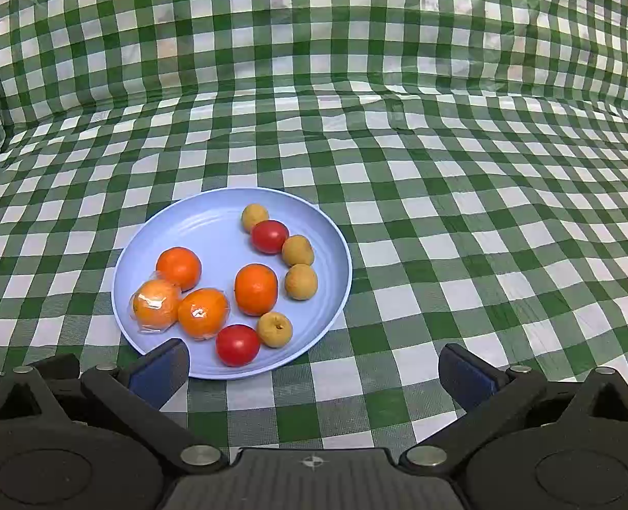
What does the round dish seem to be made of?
The round dish seems to be made of plastic.

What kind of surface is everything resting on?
Everything is resting on a green and white checked cloth.

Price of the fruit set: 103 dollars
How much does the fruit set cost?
The fruit set costs 103 dollars.

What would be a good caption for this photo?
A robot gripper reaches toward an assortment of small, round, colourful produce.

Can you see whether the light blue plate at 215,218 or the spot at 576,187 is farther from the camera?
The spot at 576,187, by depth.

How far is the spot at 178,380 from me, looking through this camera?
About 11.6 centimetres from the camera.

